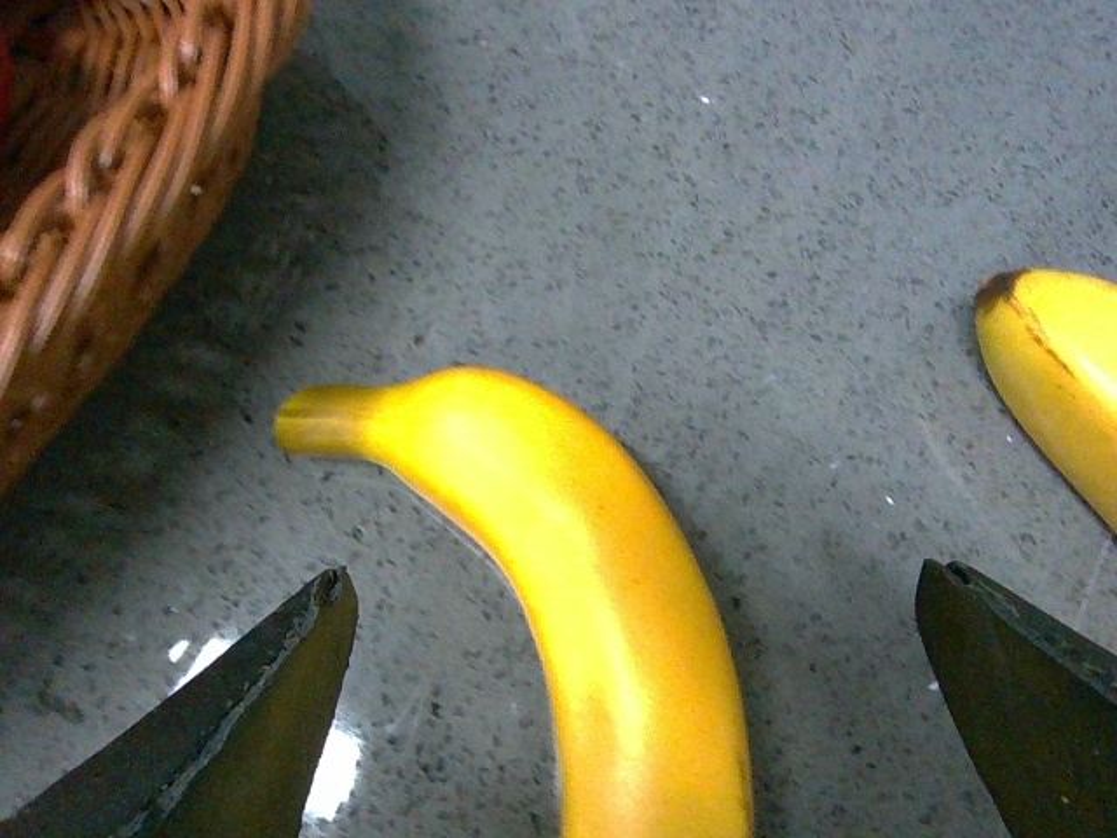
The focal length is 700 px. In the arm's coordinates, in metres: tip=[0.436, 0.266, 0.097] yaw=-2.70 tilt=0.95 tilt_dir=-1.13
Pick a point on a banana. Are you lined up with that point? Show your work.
Banana: pixel (559, 543)
Going straight down, the gripper lands at: (600, 615)
Gap right in the image ~ -0.008 m
Gap up in the image ~ 0.014 m
Image right, in the arm's axes = (cos(yaw), sin(yaw)) = (cos(-2.70), sin(-2.70)) = (-0.904, -0.427)
Image up, in the arm's axes = (-sin(yaw), cos(yaw)) = (0.427, -0.904)
Move = gap right * image right + gap up * image up = -0.008 * (-0.904, -0.427) + 0.014 * (0.427, -0.904) = (0.013, -0.009) m
Target = tip + move = (0.436, 0.266) + (0.013, -0.009) = (0.449, 0.257) m
Length of the move = sqrt(0.013**2 + (-0.009)**2) = 0.016 m
Lined up (within 0.02 m)? 0.016 < 0.02, so yes
